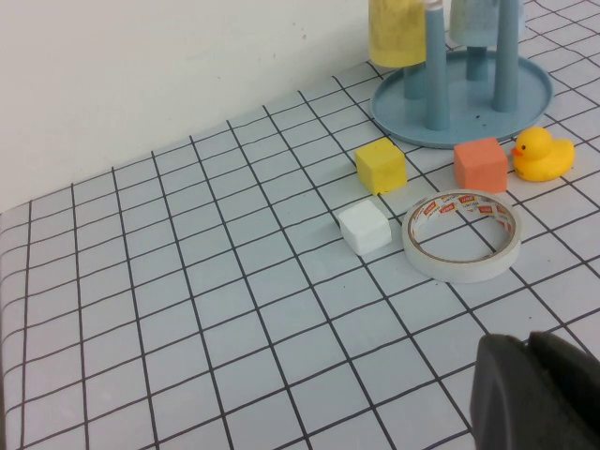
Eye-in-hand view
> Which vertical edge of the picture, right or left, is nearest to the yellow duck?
Right.
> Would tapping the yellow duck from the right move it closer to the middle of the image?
Yes.
